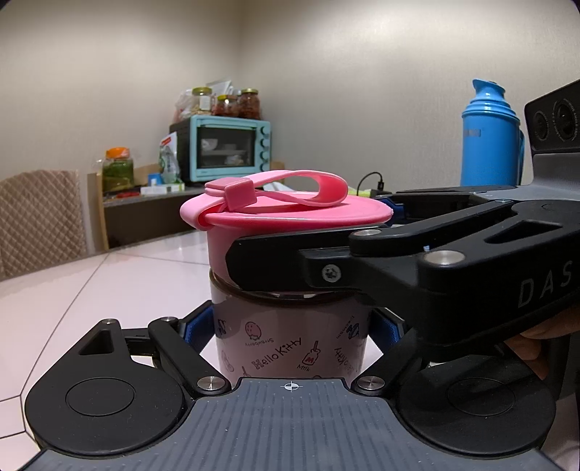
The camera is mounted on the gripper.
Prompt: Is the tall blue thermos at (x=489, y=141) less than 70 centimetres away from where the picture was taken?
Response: Yes

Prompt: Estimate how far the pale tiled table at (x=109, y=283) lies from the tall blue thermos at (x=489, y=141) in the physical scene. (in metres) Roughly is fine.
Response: Approx. 0.63 metres

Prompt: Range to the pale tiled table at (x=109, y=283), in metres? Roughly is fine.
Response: Approx. 0.31 metres

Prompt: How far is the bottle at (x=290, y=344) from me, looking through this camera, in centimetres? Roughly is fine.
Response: Approx. 9 centimetres

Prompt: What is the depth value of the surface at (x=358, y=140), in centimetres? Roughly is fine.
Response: Approx. 101 centimetres

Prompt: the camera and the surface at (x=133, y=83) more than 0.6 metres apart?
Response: Yes

